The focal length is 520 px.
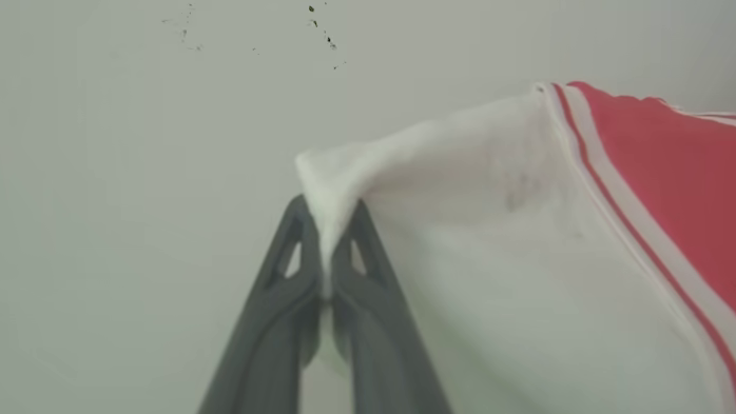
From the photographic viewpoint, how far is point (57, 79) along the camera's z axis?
0.361m

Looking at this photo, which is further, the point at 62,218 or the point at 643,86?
the point at 643,86

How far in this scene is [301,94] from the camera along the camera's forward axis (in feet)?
1.261

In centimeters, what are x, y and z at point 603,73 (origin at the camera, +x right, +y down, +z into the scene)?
(19.3, -11.0, 42.2)

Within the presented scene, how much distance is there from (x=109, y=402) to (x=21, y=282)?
11.6cm

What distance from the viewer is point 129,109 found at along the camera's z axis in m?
0.369

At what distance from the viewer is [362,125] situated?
0.394 m

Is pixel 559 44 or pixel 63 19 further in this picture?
pixel 559 44

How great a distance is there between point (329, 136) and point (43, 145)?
21.2 cm

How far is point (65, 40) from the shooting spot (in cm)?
35.8

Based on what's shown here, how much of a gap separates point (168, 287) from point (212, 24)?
0.663 feet

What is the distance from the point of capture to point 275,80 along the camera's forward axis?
381 mm

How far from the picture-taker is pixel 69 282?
0.382 metres

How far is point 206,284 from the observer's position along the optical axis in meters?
0.399

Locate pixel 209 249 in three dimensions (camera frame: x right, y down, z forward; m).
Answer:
(-0.122, 0.032, 0.394)

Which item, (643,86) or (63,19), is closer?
(63,19)

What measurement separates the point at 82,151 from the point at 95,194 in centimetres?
3.3

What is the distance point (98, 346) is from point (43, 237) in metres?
0.093

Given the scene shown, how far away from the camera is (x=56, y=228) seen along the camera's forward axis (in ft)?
1.227

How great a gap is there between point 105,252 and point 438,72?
0.947ft

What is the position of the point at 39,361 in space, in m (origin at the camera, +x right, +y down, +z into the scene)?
(-0.253, 0.120, 0.390)
